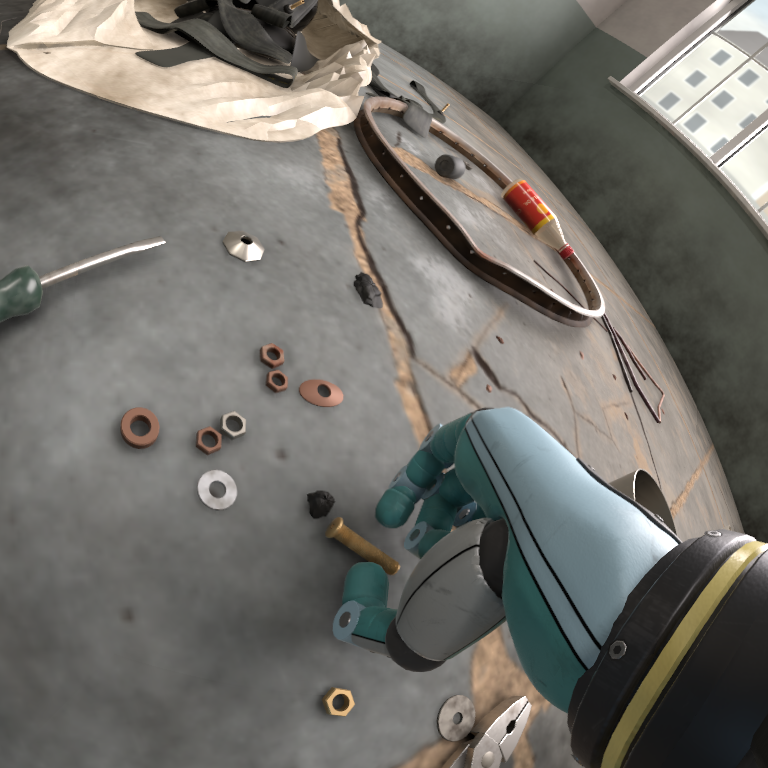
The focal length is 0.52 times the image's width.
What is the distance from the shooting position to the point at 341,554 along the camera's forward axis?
171 millimetres

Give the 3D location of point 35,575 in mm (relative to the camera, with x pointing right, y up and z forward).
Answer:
(-121, -67, 90)

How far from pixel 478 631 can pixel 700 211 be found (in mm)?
2035

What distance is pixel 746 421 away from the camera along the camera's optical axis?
1.159m

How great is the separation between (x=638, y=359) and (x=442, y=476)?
868mm

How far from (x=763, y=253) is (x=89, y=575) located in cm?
205.8

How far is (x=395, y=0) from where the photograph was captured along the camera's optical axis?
1327 mm

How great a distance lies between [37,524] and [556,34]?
2.860m

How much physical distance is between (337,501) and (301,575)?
41 mm

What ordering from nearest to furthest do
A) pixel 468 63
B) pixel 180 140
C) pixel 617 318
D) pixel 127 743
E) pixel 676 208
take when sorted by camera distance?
pixel 127 743, pixel 180 140, pixel 617 318, pixel 676 208, pixel 468 63

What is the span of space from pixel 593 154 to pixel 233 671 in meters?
2.380

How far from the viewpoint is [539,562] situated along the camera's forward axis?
7.2 centimetres

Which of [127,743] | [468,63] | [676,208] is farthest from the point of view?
[468,63]

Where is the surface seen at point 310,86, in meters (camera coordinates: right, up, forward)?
(-0.098, 0.398, 0.424)

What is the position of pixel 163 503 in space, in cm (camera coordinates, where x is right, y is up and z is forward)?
(-8.6, -4.7, 13.5)

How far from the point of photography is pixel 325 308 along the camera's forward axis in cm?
24.8

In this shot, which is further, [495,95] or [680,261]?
[495,95]

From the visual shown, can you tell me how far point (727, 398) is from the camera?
1.233 m

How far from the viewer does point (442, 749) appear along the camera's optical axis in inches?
5.40

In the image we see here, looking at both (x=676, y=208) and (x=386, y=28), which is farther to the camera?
(x=386, y=28)

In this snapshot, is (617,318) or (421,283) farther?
(617,318)

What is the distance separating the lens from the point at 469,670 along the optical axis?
17.2 centimetres

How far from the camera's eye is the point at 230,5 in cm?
35.9
